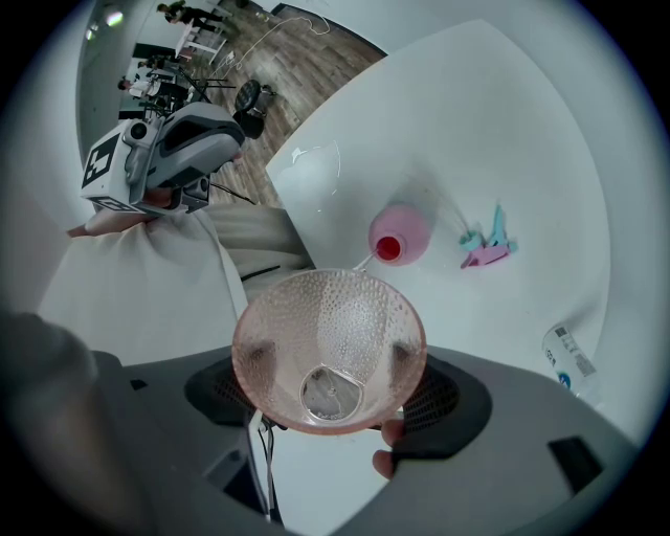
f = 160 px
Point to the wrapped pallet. wrapped pallet not found
what is distance between the pink dimpled cup @ column 335, row 315 and the spot at column 317, row 313
Measure in inches. 0.4 inches
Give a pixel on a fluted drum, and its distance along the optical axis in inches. not visible
